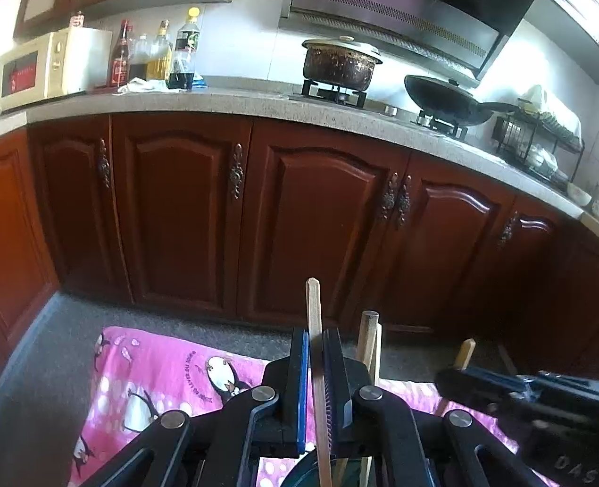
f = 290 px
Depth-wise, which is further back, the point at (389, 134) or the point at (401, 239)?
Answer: The point at (401, 239)
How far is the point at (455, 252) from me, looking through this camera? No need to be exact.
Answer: 83 centimetres
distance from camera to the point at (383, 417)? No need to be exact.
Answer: 6 centimetres
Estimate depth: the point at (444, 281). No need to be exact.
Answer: 89 centimetres
